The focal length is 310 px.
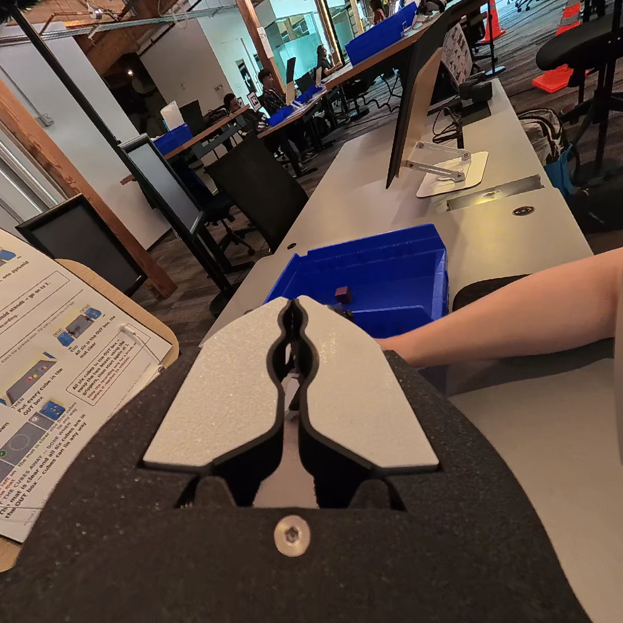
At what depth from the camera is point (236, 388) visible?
8.0 centimetres

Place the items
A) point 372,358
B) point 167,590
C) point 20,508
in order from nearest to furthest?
point 167,590, point 372,358, point 20,508

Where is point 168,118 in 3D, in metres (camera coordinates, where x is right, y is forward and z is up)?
(-0.984, 2.099, 1.317)

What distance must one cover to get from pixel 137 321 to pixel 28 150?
9.553 feet

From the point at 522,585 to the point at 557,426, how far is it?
373 mm

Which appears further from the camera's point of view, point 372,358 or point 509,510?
point 372,358

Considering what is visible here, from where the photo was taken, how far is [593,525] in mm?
270

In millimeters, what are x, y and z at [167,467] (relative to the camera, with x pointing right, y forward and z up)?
(-30, 61, -32)

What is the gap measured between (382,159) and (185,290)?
243.7cm

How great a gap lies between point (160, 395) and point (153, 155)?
1171 millimetres

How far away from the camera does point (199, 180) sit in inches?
118.49

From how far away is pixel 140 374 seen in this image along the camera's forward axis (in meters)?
0.450

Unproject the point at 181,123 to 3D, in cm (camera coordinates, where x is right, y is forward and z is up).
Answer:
(-92.9, 217.5, 132.4)

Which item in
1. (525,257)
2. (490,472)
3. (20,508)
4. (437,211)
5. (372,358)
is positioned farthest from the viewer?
(437,211)

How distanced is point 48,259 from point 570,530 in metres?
0.673

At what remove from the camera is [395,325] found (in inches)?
17.43

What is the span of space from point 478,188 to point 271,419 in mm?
950

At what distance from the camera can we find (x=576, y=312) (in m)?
0.343

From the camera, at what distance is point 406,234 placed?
56.4 cm

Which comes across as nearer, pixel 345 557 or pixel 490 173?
pixel 345 557

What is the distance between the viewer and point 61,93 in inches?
165.45

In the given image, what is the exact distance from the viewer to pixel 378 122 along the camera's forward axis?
4835 millimetres

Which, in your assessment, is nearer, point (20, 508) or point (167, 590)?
point (167, 590)
